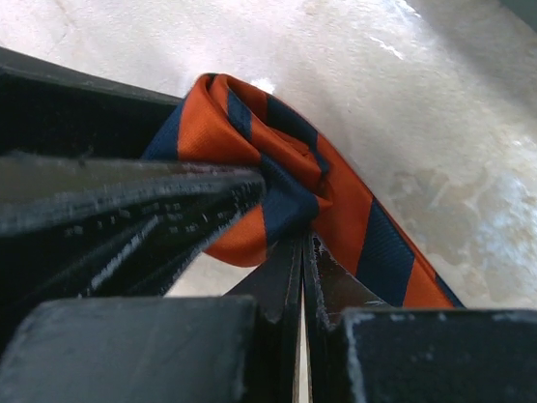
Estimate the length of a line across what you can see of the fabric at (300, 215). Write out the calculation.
Actual size ~ 5.3 cm
Edges: (241, 265), (353, 172)
Size in pixels = sqrt((353 - 241)**2 + (265 - 172)**2) = 146 px
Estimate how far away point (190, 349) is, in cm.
3.1
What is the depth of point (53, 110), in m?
0.095
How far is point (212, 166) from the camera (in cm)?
10.1
